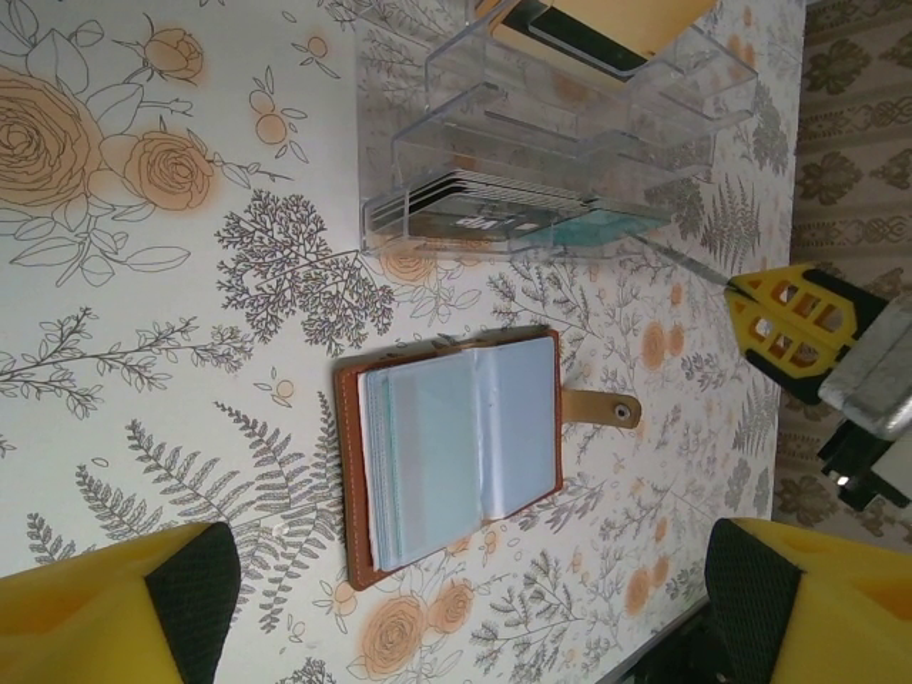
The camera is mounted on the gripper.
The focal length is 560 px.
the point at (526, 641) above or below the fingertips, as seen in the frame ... below
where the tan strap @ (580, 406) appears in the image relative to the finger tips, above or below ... above
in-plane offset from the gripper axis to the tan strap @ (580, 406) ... 74 mm right, 120 mm down
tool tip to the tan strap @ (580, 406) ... 273 mm
